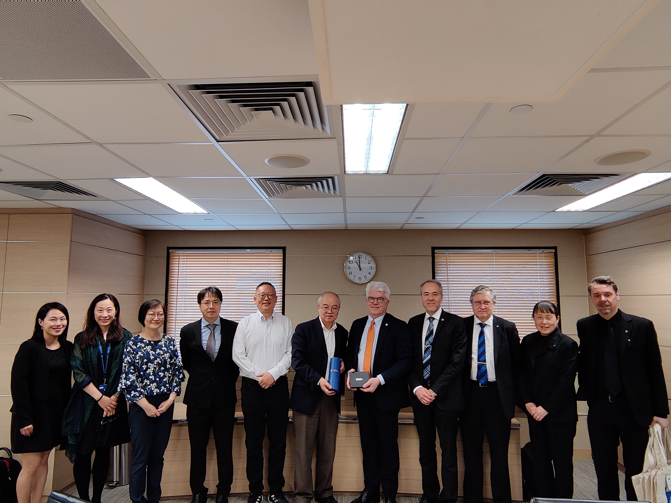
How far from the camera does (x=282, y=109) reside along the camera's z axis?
2.20m

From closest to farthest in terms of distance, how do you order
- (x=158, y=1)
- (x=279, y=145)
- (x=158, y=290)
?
(x=158, y=1), (x=279, y=145), (x=158, y=290)

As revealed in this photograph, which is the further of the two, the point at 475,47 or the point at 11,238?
the point at 11,238

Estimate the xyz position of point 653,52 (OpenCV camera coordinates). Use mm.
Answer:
(1213, -761, 1615)

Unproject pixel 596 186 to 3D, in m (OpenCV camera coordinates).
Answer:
(2.20, -0.54, 3.56)

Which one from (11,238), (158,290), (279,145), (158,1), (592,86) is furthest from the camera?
(158,290)

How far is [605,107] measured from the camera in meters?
2.09

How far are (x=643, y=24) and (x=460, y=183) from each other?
2063 millimetres

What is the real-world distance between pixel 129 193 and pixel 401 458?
3.46 m

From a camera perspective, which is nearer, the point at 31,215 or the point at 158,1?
the point at 158,1

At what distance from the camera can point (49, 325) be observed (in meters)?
3.23

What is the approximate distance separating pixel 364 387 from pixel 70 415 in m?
2.27

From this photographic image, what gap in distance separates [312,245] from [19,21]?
15.4 feet

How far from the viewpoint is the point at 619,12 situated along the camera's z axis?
3.12 feet

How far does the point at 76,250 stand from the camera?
450 centimetres

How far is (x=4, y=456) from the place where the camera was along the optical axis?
12.6 ft

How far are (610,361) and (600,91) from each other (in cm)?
233

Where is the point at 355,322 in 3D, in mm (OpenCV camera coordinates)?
(179, 636, 3775)

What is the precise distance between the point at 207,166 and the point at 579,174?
283 centimetres

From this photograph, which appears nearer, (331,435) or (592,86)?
(592,86)

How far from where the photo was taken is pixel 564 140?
255 cm

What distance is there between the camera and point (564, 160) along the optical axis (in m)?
2.94

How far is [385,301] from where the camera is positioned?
3.73 meters
